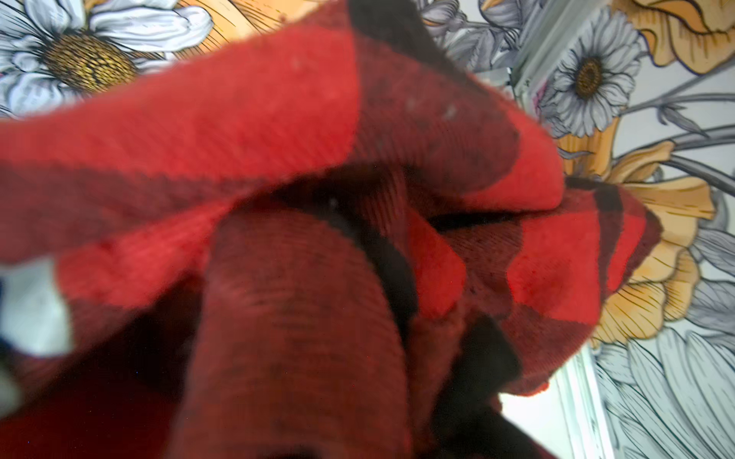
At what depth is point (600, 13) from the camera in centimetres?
28.6

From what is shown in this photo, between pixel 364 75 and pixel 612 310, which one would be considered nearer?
pixel 364 75

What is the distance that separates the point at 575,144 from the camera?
1.137ft

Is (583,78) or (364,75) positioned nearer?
(364,75)

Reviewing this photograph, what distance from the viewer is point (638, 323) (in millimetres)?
290

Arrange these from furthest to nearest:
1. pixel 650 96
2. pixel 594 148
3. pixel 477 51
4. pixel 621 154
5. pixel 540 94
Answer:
pixel 540 94 > pixel 477 51 > pixel 594 148 > pixel 621 154 > pixel 650 96

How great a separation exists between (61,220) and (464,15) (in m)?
0.41

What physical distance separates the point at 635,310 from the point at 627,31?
0.28 m

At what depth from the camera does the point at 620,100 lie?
277 mm

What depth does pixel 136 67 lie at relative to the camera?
319 mm

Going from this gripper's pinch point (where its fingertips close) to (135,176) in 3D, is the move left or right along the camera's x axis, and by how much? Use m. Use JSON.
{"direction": "left", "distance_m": 0.037}

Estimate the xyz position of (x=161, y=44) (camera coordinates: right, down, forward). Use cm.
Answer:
(-22.8, -21.3, 29.6)

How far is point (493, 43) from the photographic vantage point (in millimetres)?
360

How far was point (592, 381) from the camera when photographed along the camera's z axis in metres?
0.36

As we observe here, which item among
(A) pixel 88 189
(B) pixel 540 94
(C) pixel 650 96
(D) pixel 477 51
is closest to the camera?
(A) pixel 88 189

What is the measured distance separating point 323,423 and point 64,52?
470 millimetres

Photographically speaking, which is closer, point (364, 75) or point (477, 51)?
point (364, 75)

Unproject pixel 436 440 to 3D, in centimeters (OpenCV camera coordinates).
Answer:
(1.8, 4.4, 6.1)

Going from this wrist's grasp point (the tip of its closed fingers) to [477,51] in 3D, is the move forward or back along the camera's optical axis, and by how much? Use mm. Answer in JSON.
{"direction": "forward", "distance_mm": 273}

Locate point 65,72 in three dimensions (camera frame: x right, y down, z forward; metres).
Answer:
(-0.356, -0.193, 0.313)

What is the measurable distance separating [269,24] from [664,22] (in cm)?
38.0

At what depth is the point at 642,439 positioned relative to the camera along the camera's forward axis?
0.30 metres

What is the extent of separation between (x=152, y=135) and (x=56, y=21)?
394mm

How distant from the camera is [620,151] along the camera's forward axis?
285 millimetres

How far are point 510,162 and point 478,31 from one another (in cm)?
38.1

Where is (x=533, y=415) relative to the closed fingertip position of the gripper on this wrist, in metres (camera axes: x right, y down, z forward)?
(0.218, 0.152, 0.227)

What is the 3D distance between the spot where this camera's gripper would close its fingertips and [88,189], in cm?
9.0
